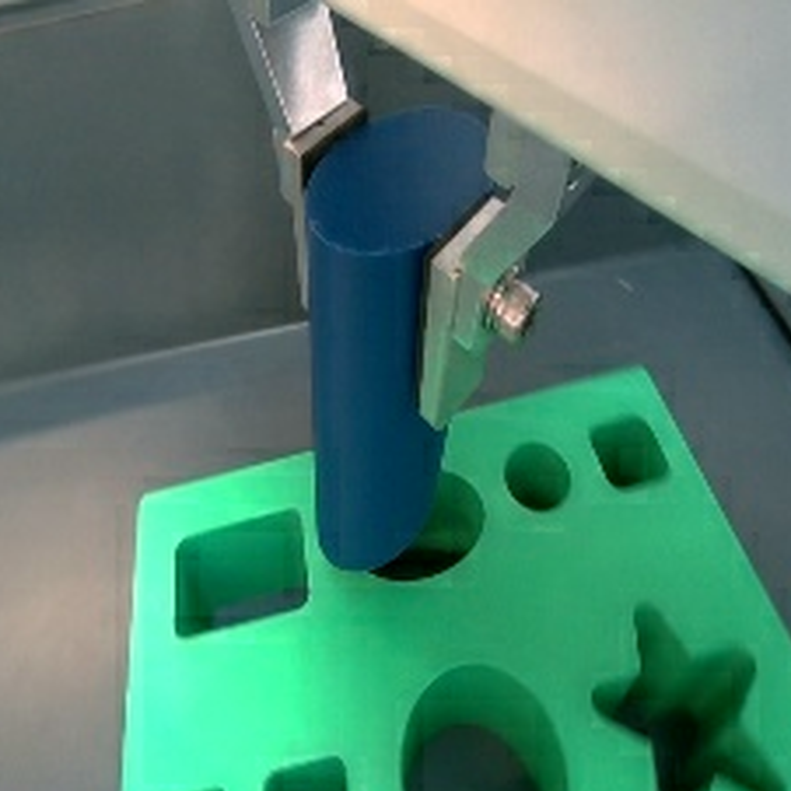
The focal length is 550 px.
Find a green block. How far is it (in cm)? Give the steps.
Position in the image: (579, 593)
Opposite edges: (134, 633), (782, 633)
Apparent span = 782 - 134 = 648 px
Physical span ≈ 23.3 cm
Distance from the camera = focal length * physical span / apparent span = 550 * 23.3 / 648 = 19.8 cm
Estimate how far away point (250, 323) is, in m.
0.35
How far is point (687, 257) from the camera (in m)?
0.35
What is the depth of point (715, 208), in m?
0.06
